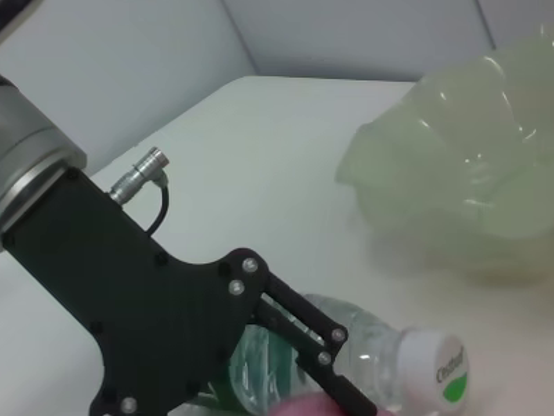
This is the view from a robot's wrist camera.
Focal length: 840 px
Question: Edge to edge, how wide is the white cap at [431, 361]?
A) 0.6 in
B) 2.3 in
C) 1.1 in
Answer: C) 1.1 in

